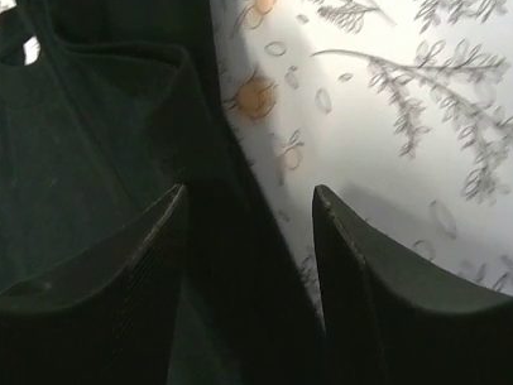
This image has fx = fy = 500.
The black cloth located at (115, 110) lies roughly 8 centimeters from the fingertips.
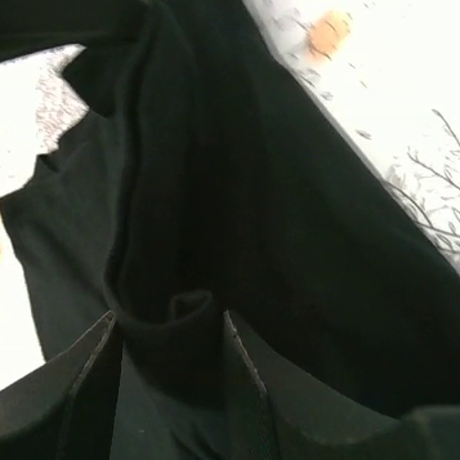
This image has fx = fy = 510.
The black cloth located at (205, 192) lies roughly 8 centimeters from the fingertips.
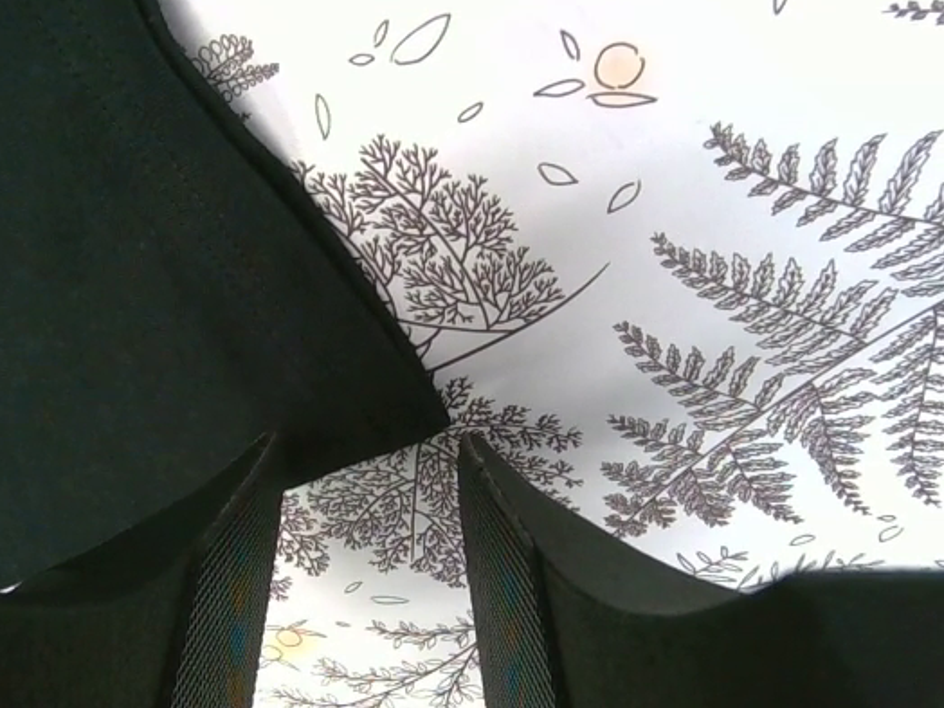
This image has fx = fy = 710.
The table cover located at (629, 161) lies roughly 8 centimeters from the fingertips.
